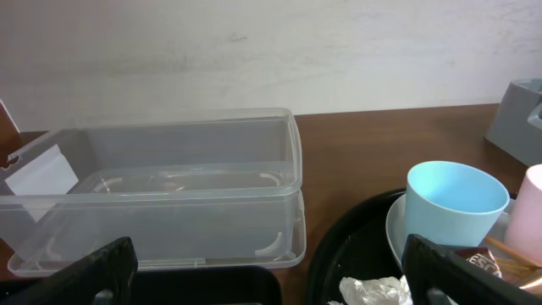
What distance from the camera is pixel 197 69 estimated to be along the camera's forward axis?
570 millimetres

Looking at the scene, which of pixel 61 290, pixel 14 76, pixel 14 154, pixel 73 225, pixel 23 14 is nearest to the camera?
pixel 61 290

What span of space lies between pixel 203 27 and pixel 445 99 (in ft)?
1.827

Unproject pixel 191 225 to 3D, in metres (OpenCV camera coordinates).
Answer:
(-0.076, 0.069, 0.263)

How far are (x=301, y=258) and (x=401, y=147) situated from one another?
1.005 feet

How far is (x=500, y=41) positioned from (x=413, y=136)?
0.296 m

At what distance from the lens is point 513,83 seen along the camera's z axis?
444 millimetres

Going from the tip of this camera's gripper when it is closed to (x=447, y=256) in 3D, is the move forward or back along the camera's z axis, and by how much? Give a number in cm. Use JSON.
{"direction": "back", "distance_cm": 2.0}

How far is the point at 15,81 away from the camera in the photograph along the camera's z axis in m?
0.565

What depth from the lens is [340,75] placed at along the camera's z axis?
0.592 metres

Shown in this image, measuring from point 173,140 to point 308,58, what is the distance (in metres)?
0.325

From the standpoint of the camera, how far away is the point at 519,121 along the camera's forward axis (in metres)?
0.430

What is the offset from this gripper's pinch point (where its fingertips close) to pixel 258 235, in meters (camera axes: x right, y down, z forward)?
(-0.012, 0.047, 0.178)

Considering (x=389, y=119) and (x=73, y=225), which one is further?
(x=389, y=119)

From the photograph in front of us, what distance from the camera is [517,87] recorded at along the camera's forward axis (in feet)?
1.428

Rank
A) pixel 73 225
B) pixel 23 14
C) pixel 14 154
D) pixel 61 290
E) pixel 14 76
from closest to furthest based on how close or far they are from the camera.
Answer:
pixel 61 290 < pixel 73 225 < pixel 14 154 < pixel 23 14 < pixel 14 76

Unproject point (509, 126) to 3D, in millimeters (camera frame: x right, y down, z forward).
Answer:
(391, -44, 447)

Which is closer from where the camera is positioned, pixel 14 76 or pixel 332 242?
pixel 332 242

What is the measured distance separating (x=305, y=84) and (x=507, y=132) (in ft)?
1.211

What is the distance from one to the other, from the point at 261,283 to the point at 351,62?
48.9 centimetres

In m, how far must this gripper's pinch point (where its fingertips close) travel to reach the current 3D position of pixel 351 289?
0.162

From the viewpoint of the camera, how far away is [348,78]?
1.955 feet

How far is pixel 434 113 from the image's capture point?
607 millimetres

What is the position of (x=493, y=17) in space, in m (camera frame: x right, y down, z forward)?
(0.445, -0.273, 0.546)

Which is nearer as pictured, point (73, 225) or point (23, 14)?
point (73, 225)

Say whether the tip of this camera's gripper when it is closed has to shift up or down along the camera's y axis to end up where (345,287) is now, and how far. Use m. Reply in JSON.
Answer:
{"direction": "down", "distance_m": 0.078}

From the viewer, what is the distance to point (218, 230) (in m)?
0.267
